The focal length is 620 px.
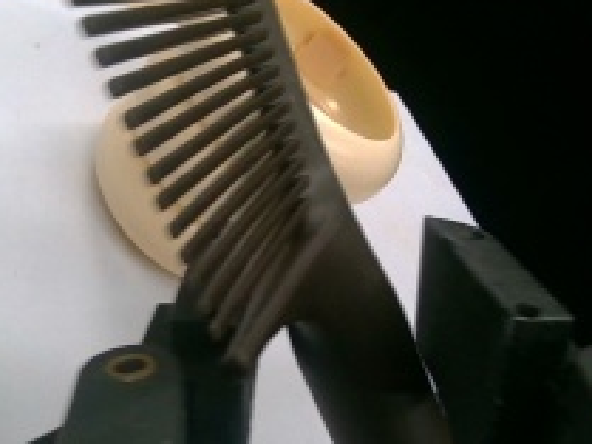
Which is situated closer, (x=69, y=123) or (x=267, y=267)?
(x=267, y=267)

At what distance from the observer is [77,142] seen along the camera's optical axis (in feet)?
0.892

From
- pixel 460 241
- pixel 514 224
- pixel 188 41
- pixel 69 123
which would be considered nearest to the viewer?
pixel 188 41

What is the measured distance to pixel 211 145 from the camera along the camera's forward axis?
0.081m

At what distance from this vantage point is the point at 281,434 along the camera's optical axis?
9.90 inches

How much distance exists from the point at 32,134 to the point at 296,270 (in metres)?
0.209

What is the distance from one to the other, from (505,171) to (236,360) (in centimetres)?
119.1

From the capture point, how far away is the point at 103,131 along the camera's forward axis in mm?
264

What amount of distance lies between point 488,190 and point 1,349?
1127 millimetres

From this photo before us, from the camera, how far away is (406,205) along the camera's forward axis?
46.4cm

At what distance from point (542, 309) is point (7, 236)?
0.195 m

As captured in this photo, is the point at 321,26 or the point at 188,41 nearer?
the point at 188,41

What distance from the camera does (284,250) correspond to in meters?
0.083

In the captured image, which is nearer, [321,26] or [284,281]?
[284,281]

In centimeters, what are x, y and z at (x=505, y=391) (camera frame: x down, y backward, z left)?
(2.2, -8.0, -2.7)

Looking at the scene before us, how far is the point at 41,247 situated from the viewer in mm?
226

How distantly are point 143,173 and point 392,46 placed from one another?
1227mm

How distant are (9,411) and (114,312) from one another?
5.7cm

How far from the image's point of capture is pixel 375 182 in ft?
0.770

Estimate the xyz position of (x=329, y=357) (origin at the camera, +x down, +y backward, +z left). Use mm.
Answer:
(23, -101, -6)

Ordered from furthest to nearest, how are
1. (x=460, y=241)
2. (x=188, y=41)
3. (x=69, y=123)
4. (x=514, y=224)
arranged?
(x=514, y=224)
(x=69, y=123)
(x=460, y=241)
(x=188, y=41)

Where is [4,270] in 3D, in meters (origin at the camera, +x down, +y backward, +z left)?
(0.017, -0.210, 0.101)

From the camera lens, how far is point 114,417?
0.203 ft
